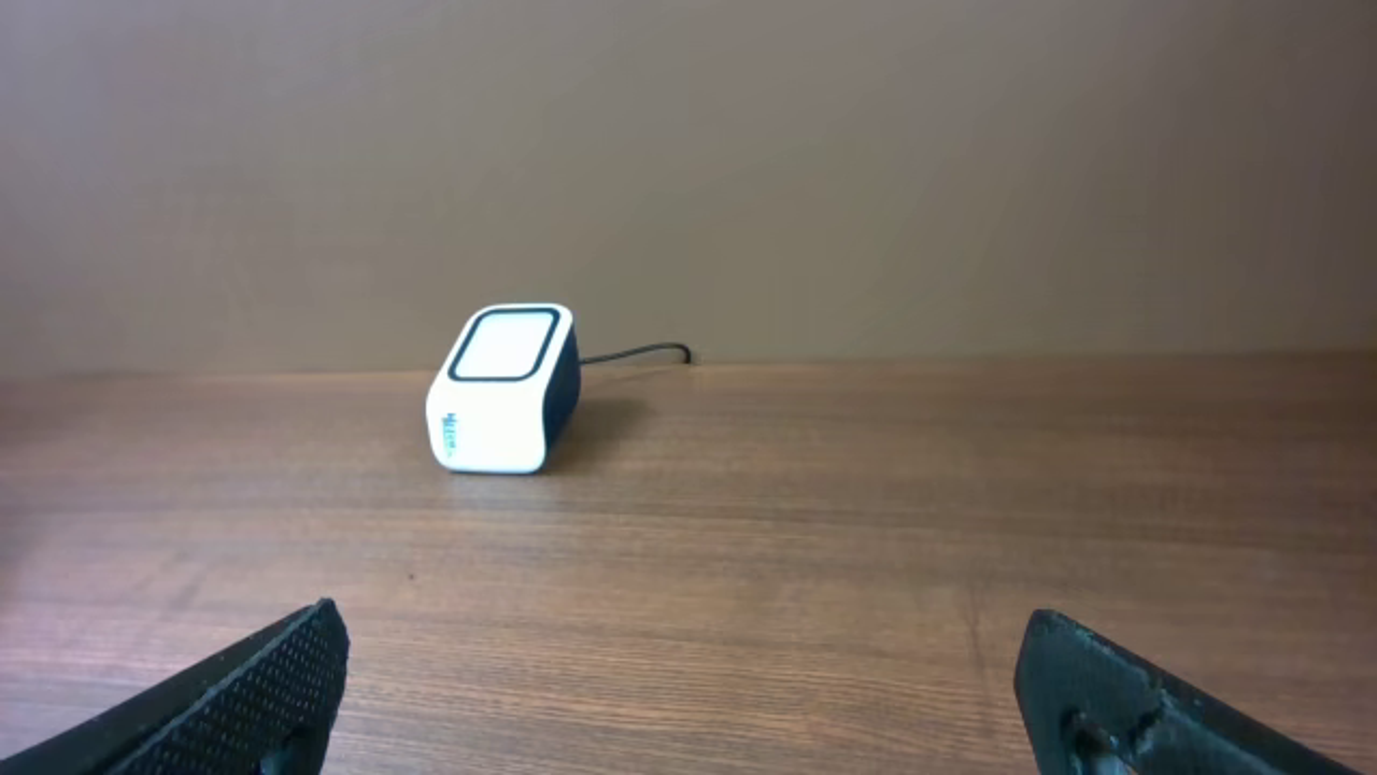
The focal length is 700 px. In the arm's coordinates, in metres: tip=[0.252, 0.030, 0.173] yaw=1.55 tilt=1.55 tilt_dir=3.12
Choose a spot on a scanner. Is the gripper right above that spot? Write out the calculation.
Scanner: at (506, 388)
Spot straight below the gripper: below the picture
Offset right in the picture ≈ -0.138 m
Offset up in the picture ≈ 0.366 m
Picture right, in the arm's axes = (cos(yaw), sin(yaw)) = (cos(1.55), sin(1.55)) = (0.021, 1.000)
Picture up, in the arm's axes = (-sin(yaw), cos(yaw)) = (-1.000, 0.021)
Move = offset right * picture right + offset up * picture up = -0.138 * (0.021, 1.000) + 0.366 * (-1.000, 0.021) = (-0.369, -0.130) m
Target = tip + move = (0.252, 0.030) + (-0.369, -0.130) = (-0.117, -0.100) m
Length of the move = sqrt((-0.369)^2 + (-0.130)^2) = 0.391 m
Lined up (within 0.02 m)? 0.391 >= 0.02, so no
